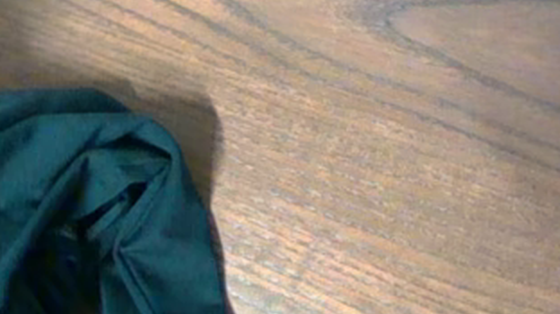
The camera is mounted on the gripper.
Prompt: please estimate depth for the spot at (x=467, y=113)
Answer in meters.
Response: 0.331 meters

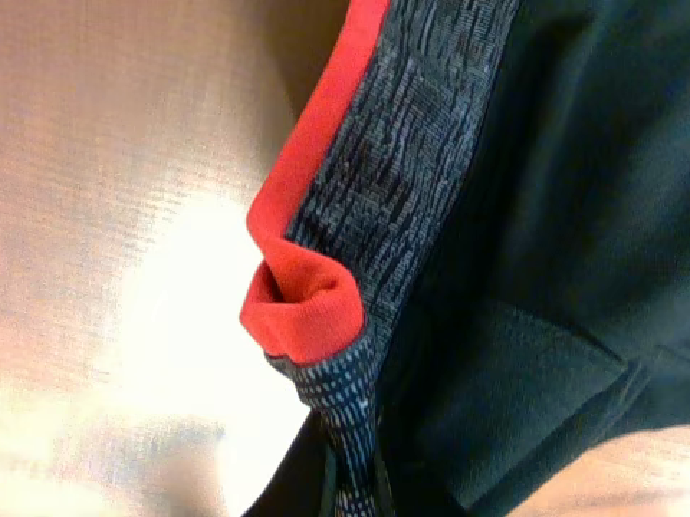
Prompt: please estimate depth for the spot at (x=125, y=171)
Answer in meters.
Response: 0.163 meters

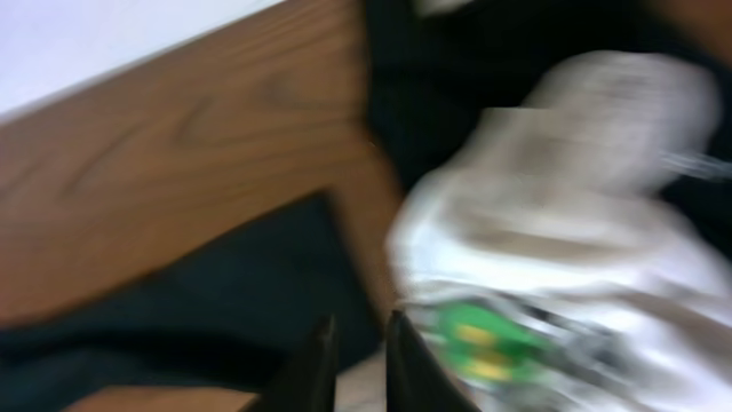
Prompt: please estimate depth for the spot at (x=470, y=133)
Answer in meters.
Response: 0.237 meters

